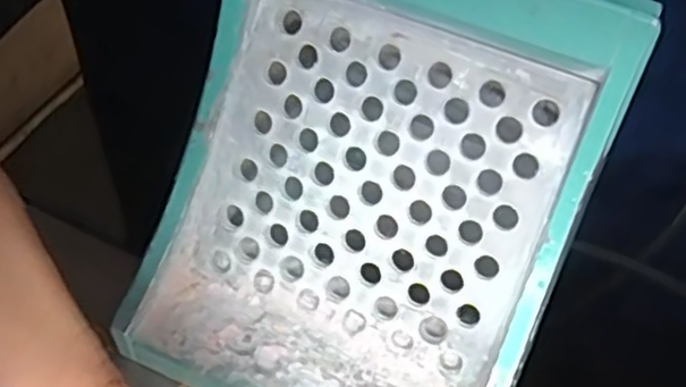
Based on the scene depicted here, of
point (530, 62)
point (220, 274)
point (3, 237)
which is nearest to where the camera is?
point (3, 237)

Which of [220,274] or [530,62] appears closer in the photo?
[530,62]

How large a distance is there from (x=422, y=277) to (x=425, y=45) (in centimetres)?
4.2

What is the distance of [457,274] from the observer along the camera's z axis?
0.138 metres

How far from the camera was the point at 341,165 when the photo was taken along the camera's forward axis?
14.1 centimetres

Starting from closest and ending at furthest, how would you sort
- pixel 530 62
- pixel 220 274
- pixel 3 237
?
pixel 3 237, pixel 530 62, pixel 220 274

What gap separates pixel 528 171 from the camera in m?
0.131

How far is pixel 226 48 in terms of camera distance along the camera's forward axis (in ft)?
0.465

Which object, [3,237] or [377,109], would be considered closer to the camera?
[3,237]

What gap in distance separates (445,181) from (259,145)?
3.7 cm

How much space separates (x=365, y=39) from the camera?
0.136 metres

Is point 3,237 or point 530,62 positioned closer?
point 3,237

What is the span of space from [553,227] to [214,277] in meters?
0.068

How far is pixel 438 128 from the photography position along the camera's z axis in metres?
0.135

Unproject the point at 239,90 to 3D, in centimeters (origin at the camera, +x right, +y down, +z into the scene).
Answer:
(-2.0, -2.0, 14.5)

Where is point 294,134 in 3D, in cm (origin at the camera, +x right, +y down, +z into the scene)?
(-0.9, -1.1, 14.3)

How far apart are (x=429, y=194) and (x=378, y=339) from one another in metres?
0.030

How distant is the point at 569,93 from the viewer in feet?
0.414

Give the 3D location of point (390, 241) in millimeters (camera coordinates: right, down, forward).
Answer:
(9, 9, 141)

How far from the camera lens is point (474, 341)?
0.139 m

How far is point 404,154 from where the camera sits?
137 millimetres

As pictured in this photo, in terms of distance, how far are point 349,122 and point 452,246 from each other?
0.030m

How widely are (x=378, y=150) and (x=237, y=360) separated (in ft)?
0.156
